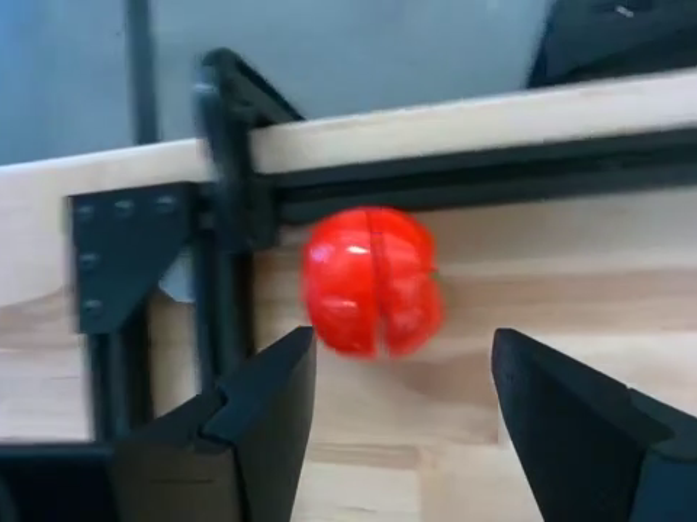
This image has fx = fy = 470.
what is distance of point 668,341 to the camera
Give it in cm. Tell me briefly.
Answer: The distance from the camera to point 668,341 is 17.3 cm.
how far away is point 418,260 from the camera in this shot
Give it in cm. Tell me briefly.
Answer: Point 418,260 sits 15.6 cm from the camera.
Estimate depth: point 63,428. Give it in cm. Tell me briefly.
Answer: The estimated depth of point 63,428 from the camera is 23.8 cm.
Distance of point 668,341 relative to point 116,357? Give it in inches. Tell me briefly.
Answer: The estimated distance from point 668,341 to point 116,357 is 9.0 in.
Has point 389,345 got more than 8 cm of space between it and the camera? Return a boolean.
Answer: true
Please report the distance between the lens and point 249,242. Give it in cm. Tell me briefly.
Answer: From where the picture was taken, point 249,242 is about 18.4 cm away.
